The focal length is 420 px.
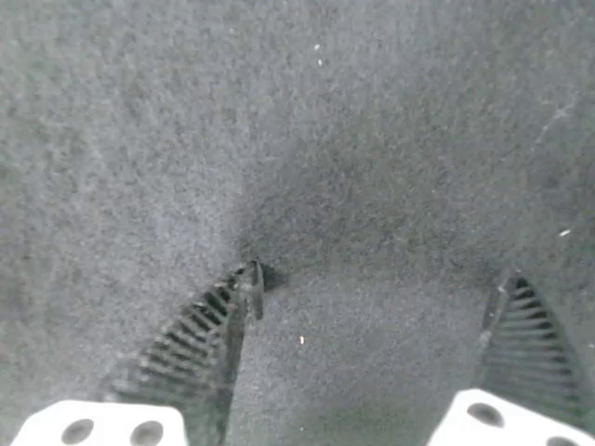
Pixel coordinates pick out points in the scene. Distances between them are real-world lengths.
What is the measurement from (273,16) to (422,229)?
0.066 m

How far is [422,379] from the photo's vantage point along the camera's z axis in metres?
0.137

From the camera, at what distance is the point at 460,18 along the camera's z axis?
9.6 cm

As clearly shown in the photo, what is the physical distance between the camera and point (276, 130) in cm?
10.5

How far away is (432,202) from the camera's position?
11.3 cm

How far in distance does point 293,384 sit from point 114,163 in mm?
86

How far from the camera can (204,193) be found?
111mm

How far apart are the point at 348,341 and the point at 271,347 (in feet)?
0.077

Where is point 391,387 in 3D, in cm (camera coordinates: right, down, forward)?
(3.2, 5.6, 13.8)

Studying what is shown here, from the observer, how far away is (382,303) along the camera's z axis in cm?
12.5

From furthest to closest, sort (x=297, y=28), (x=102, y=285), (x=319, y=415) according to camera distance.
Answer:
(x=319, y=415) → (x=102, y=285) → (x=297, y=28)

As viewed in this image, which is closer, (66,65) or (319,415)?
(66,65)

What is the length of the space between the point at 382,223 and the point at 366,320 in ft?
0.104

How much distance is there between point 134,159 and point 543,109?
0.336 ft

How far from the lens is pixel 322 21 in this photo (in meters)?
0.096

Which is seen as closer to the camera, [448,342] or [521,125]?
[521,125]

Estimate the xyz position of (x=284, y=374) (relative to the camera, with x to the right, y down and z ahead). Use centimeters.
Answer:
(-0.3, 5.0, 13.5)

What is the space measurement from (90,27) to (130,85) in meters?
0.014

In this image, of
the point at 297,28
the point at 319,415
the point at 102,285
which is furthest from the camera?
the point at 319,415

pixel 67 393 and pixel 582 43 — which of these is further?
pixel 67 393

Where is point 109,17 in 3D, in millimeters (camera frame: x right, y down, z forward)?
(-41, -44, 94)

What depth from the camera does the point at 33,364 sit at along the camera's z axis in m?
0.130

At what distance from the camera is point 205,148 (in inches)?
4.17
